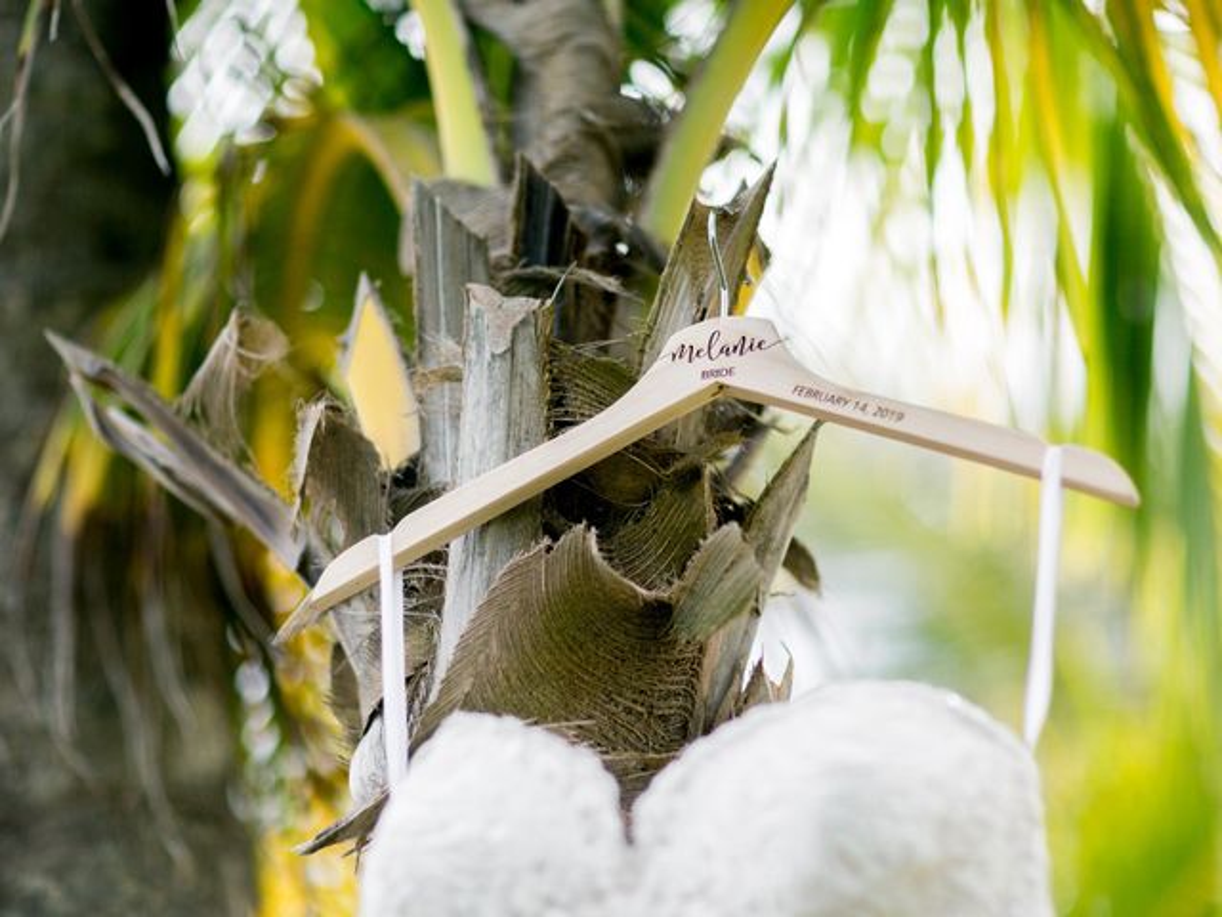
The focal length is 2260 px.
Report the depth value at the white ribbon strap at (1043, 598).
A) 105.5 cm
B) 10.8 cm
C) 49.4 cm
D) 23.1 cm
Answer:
A
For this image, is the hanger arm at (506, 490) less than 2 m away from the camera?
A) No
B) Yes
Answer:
B
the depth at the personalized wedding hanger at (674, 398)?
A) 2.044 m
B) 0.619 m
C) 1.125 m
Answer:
C
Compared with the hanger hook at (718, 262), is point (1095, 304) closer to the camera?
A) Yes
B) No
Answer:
B
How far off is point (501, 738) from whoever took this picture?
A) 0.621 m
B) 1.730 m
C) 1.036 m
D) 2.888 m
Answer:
C
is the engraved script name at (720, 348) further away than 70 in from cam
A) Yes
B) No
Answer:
B
